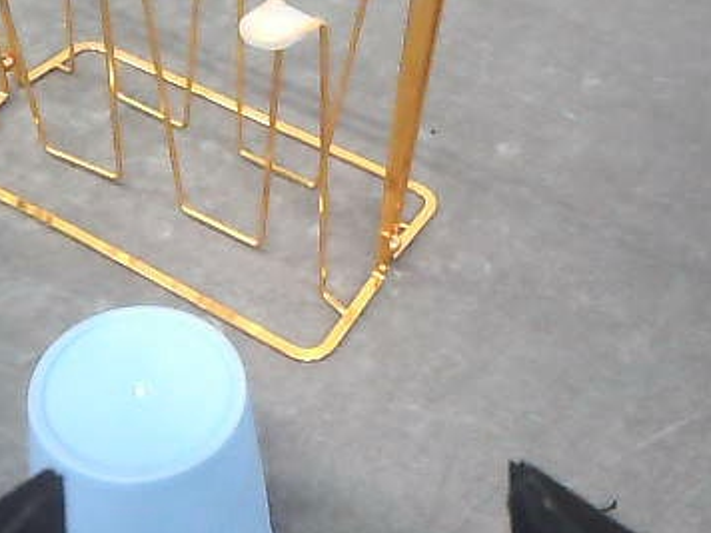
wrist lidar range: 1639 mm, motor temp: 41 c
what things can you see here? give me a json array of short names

["light blue upside-down cup", "gold wire rack", "small cream-coloured piece on the rack", "grey surface", "dark gripper tips"]

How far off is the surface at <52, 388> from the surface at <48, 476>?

~117 millimetres

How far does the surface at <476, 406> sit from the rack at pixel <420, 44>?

~147 millimetres

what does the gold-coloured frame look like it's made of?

metal wire or rod

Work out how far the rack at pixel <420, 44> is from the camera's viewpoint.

~329 millimetres

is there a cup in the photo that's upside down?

yes, there is

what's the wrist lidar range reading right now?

the wrist lidar range is reading 1639 mm.

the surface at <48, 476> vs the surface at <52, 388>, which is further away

the surface at <52, 388>

